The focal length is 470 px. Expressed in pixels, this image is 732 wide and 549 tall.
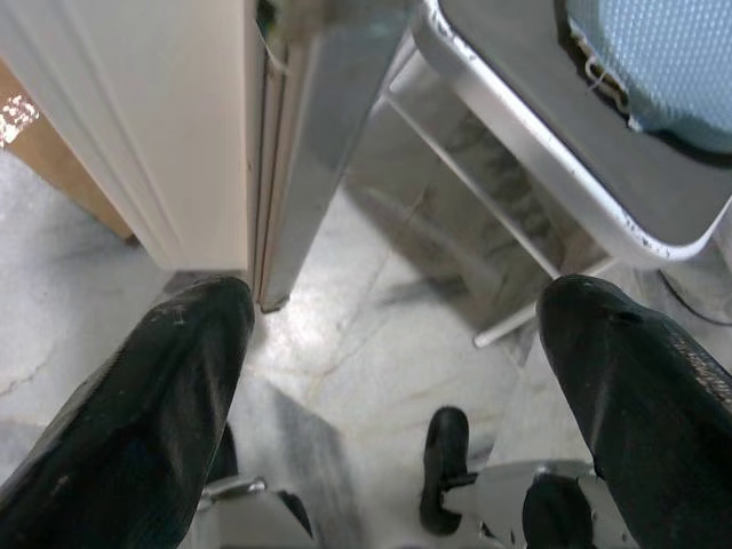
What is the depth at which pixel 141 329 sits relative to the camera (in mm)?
71

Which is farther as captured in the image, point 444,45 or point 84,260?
point 84,260

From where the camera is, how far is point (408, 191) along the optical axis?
813 millimetres

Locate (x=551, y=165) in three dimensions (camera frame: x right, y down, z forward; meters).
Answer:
(0.161, -0.095, 0.415)

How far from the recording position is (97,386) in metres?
0.062

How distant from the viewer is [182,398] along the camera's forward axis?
0.067m

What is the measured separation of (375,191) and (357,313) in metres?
0.212

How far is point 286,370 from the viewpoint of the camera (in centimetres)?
69.5

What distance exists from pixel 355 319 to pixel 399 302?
0.080 meters

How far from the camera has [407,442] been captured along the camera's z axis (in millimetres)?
716

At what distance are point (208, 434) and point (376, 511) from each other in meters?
0.685

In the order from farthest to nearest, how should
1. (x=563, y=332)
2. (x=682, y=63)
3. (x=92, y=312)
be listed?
(x=92, y=312)
(x=682, y=63)
(x=563, y=332)

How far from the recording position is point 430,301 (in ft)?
2.550

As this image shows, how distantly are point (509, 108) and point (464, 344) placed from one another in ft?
1.491

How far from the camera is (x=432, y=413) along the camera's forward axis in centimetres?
73.6

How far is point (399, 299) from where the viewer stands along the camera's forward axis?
0.764 meters

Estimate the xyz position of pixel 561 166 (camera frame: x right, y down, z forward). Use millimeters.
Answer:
(168, -93, 411)

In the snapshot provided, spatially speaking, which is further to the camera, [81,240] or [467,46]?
[81,240]

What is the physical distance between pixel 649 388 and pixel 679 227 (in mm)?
437

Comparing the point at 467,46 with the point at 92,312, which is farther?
the point at 92,312

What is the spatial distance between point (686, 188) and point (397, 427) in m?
0.493

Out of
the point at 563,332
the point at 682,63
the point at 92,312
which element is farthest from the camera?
the point at 92,312

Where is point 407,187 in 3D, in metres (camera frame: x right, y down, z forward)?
(0.066, -0.148, 0.814)
